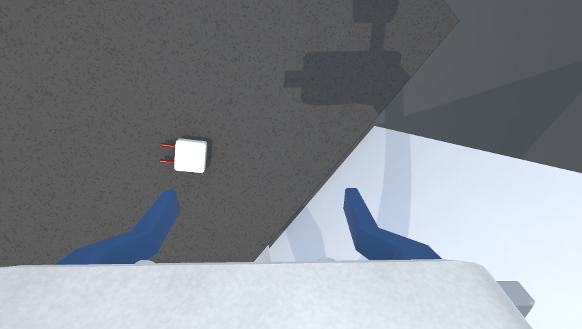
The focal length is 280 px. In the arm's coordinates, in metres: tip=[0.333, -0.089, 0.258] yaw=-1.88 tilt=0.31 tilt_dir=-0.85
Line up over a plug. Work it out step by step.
Plug: at (188, 155)
Spot straight below the gripper: (246, 127)
Offset right in the image ≈ -0.066 m
Offset up in the image ≈ -0.029 m
Image right, in the arm's axes = (cos(yaw), sin(yaw)) = (cos(-1.88), sin(-1.88)) = (-0.304, -0.953)
Image up, in the arm's axes = (-sin(yaw), cos(yaw)) = (0.953, -0.304)
Move = offset right × image right + offset up × image up = -0.066 × (-0.304, -0.953) + (-0.029) × (0.953, -0.304) = (-0.008, 0.072) m
New position = tip + move = (0.333, -0.089) + (-0.008, 0.072) = (0.325, -0.017) m
Distance to move = √((-0.008)² + 0.072²) = 0.072 m
Already lined up (within 0.02 m)? 0.072 ≥ 0.02, so no
